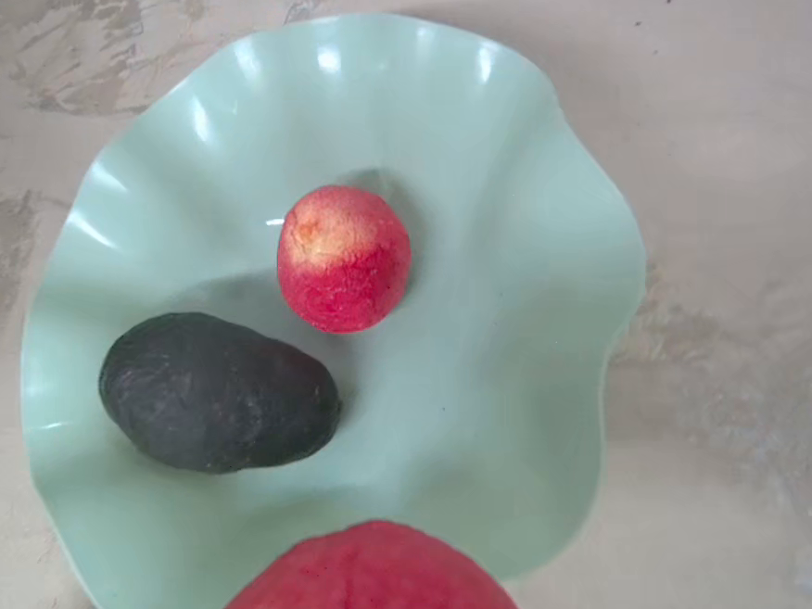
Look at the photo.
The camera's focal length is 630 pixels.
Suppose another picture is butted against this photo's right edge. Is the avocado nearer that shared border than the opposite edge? no
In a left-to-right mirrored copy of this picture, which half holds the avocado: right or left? right
